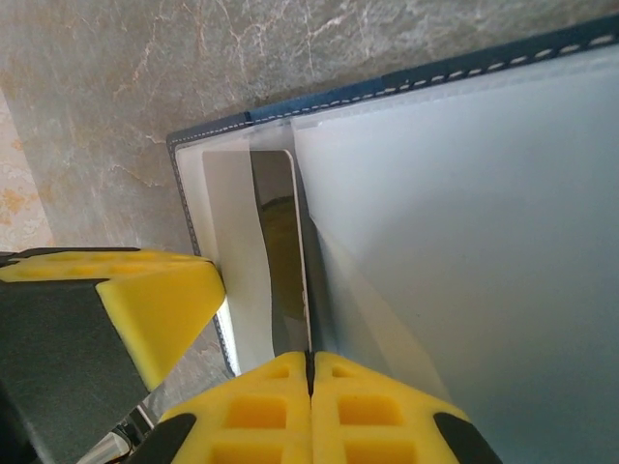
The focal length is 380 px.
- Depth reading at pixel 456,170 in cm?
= 6.5
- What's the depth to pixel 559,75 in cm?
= 5.1
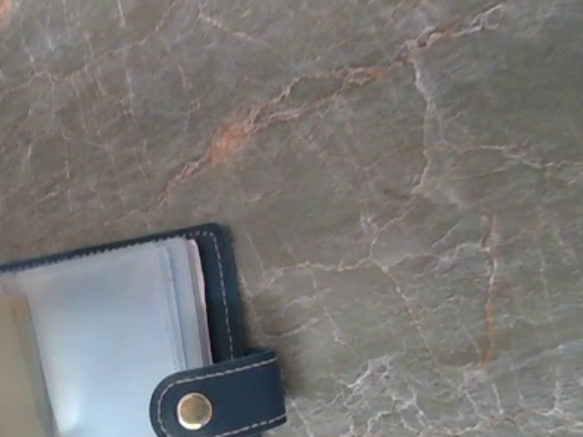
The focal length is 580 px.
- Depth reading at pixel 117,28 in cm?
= 20.3
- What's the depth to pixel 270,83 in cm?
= 18.7
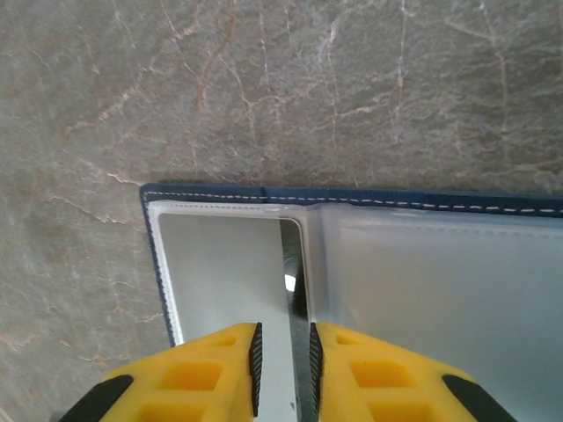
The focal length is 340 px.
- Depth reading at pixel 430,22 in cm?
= 7.1
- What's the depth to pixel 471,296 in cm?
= 8.0
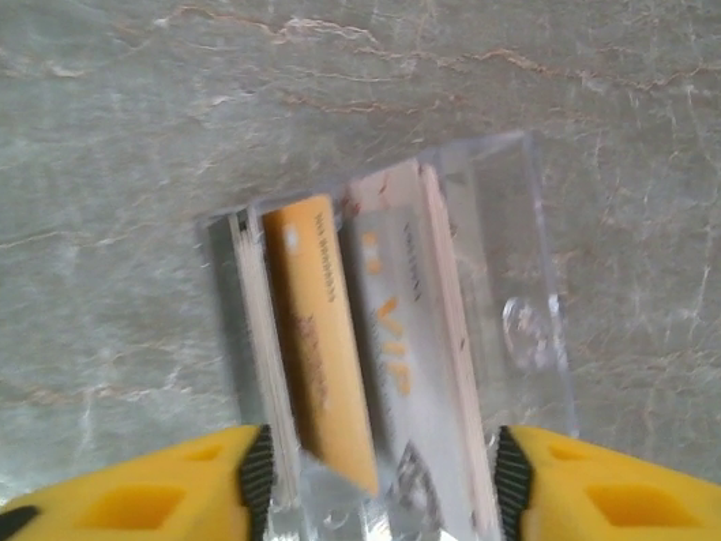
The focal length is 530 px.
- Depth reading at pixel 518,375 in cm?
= 22.3
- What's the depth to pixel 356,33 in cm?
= 21.3
